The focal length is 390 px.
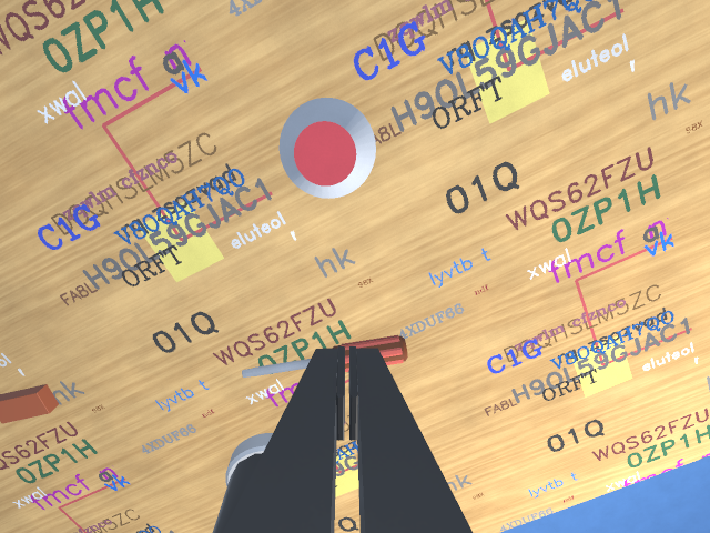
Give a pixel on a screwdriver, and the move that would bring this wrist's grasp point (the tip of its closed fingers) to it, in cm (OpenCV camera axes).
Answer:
(386, 345), offset (3.0, 4.6, 24.9)

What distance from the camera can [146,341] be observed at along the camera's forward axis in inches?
13.97

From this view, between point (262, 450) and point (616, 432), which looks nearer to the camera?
point (262, 450)

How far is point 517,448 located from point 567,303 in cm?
17.0

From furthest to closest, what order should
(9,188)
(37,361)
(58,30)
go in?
1. (37,361)
2. (9,188)
3. (58,30)

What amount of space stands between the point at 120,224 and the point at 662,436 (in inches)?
22.53

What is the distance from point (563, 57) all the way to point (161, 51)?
0.959ft

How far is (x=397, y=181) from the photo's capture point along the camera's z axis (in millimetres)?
313

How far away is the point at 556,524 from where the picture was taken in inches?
52.88

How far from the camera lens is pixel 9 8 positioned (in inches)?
10.44

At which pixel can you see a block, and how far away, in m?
(27, 403), 0.357 m

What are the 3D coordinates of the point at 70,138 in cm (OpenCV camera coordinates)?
(-21.6, -9.7, 29.4)

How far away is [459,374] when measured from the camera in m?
0.379

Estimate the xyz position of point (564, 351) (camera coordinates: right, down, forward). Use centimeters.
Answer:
(20.1, 8.2, 37.3)

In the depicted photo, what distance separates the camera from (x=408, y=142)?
304 millimetres

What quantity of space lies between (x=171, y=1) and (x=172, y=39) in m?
0.023

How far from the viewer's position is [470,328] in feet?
1.186

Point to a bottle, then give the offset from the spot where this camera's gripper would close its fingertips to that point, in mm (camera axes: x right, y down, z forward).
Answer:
(327, 148), offset (-11, -80, 91)

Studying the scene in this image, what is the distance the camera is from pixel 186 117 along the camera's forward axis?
0.958 ft

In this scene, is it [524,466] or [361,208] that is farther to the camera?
[524,466]
